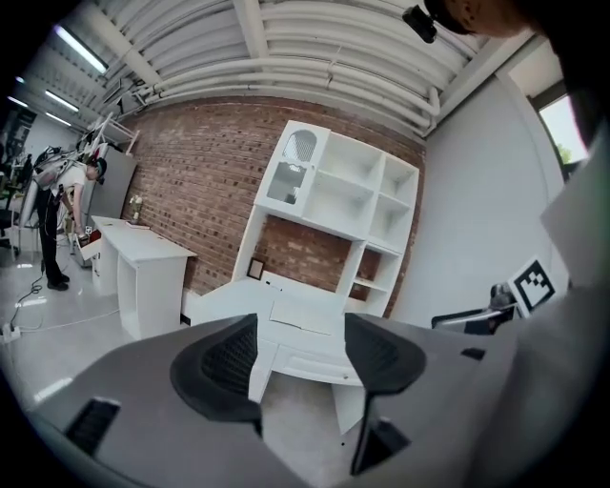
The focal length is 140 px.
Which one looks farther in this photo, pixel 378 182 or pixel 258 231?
pixel 258 231

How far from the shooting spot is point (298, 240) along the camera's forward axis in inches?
44.86

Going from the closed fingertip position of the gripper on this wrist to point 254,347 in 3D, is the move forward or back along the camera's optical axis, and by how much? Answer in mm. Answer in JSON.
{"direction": "back", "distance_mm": 30}

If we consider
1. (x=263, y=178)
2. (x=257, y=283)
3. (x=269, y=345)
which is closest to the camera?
(x=269, y=345)

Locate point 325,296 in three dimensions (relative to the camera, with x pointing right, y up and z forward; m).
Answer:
(0.162, -0.411, 1.059)

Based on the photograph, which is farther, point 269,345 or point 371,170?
point 371,170

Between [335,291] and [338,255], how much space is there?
11.62 inches

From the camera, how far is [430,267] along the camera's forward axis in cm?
87.9

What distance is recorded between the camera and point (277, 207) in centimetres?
81.4

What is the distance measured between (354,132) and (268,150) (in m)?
0.83

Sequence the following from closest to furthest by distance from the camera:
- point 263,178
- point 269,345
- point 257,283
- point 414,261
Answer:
point 269,345, point 263,178, point 257,283, point 414,261

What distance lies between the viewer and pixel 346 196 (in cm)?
106.2

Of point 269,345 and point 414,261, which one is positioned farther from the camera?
point 414,261

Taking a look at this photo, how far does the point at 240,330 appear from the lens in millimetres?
67

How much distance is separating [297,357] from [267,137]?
160.2 centimetres

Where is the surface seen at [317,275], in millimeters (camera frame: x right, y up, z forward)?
(109, -263, 1142)

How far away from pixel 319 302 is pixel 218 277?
2.927ft

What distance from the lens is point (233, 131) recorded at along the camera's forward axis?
1131 millimetres

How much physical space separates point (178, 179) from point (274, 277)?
1.42 meters

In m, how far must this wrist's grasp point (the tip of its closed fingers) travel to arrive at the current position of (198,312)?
0.61

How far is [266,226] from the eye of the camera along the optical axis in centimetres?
114.0

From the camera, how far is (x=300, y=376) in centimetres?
47.2

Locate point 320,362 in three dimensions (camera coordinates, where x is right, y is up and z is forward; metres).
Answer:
(0.065, -0.474, 0.474)

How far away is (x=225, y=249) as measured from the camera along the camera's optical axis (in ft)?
3.77

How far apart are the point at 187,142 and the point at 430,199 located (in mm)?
2531

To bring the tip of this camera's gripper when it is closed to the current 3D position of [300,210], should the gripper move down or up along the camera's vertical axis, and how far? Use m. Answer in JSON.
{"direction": "up", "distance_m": 0.245}

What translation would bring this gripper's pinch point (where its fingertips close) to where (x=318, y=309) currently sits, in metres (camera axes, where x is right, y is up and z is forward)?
(0.085, -0.372, 0.768)
